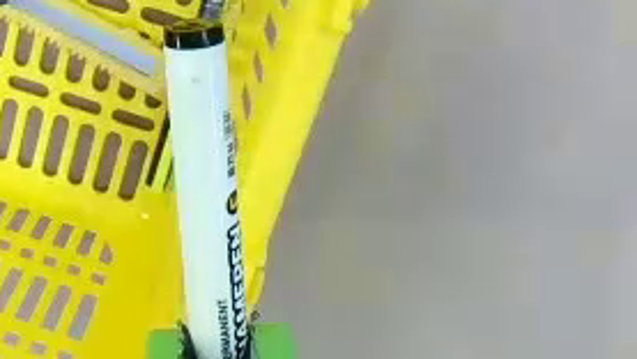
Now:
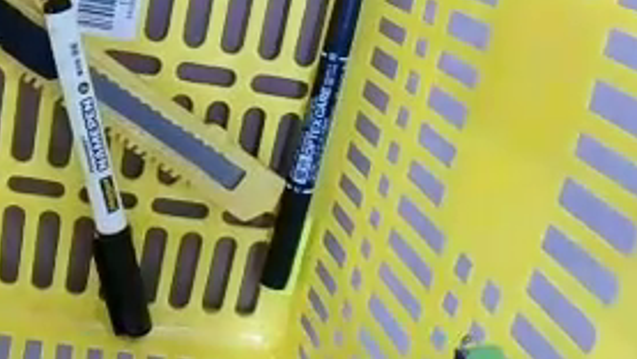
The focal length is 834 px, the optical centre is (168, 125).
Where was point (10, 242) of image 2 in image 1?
out of view
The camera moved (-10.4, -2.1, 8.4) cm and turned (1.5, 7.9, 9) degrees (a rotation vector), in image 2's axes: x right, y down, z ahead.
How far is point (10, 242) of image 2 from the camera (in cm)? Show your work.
In image 1: out of view, so can't triangulate
Depth: about 31.8 cm
